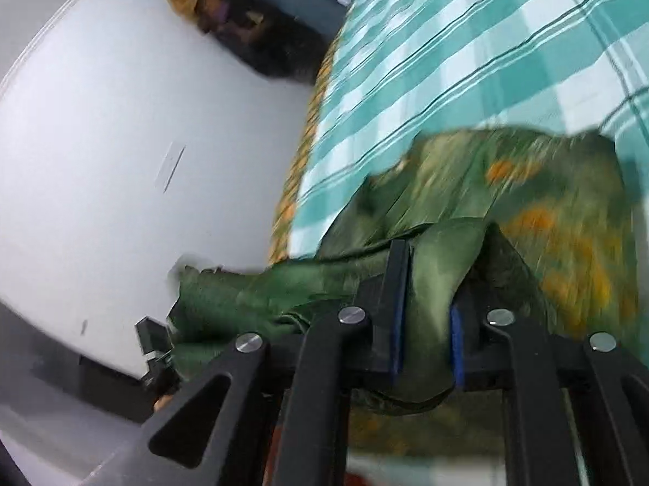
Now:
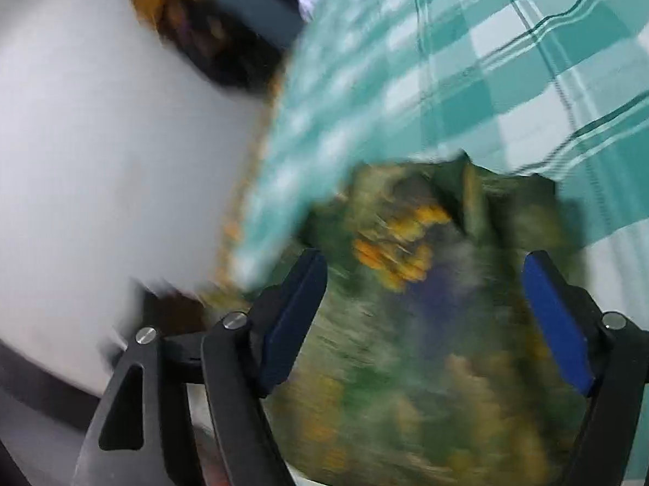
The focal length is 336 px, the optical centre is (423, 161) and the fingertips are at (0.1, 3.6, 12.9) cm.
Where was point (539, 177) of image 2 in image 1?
[598, 137]
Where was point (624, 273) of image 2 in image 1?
out of view
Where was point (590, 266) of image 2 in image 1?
[648, 215]
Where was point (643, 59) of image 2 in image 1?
out of view
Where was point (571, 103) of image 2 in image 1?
[622, 71]
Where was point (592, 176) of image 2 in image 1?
[645, 136]
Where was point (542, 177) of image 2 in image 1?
[601, 138]
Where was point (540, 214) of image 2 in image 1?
[600, 170]
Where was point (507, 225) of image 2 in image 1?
[573, 178]
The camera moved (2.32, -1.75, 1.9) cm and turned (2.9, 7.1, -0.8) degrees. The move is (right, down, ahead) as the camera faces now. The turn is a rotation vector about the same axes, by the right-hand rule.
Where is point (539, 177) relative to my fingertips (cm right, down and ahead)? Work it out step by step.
Match in image 1: (598, 137)
Lens distortion: too large to triangulate
Depth ~ 22.8 cm
Right of the camera ~ 8.2 cm
Down from the camera ~ 1.2 cm
Offset = (right, down, depth) - fingertips = (8.2, 1.2, 22.8) - (0.1, 3.6, 12.9) = (8.1, -2.4, 9.9) cm
Between the fingers? no
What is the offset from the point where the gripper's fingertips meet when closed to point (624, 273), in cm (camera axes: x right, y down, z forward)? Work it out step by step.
Match in image 1: out of view, so can't triangulate
Depth ~ 17.3 cm
Right of the camera ~ 12.6 cm
Down from the camera ~ 7.0 cm
Offset = (right, down, depth) - fingertips = (12.6, 7.0, 17.3) - (0.1, 3.6, 12.9) = (12.5, 3.4, 4.4) cm
Between the fingers? no
